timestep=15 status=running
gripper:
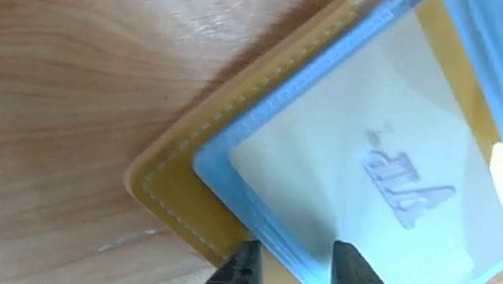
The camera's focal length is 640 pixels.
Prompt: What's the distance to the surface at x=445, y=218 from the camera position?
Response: approx. 16.2 centimetres

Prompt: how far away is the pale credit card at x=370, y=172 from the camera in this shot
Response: approx. 14.8 centimetres

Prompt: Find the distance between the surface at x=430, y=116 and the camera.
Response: approx. 14.7 centimetres

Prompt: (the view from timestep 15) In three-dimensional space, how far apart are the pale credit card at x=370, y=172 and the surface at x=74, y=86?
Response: approx. 6.8 centimetres

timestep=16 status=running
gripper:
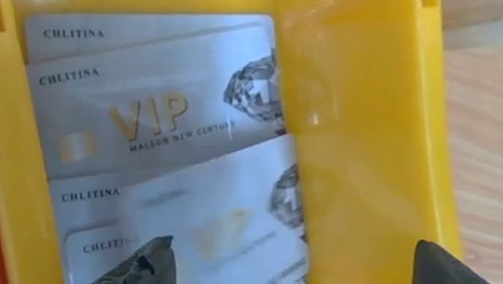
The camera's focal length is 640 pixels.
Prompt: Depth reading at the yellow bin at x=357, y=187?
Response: approx. 20.7 centimetres

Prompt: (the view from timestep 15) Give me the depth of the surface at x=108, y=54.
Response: approx. 12.0 centimetres

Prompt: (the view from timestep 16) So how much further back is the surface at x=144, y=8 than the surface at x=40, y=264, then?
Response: approx. 8.3 centimetres

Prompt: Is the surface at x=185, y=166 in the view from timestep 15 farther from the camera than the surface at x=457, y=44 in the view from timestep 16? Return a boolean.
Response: false

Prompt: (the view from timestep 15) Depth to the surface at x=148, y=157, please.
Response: approx. 13.1 centimetres

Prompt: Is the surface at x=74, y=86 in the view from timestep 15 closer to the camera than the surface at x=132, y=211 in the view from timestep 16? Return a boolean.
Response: true

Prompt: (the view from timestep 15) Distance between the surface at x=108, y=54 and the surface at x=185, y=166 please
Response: approx. 2.8 centimetres

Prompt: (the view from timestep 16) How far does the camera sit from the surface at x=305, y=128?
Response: approx. 22.9 centimetres

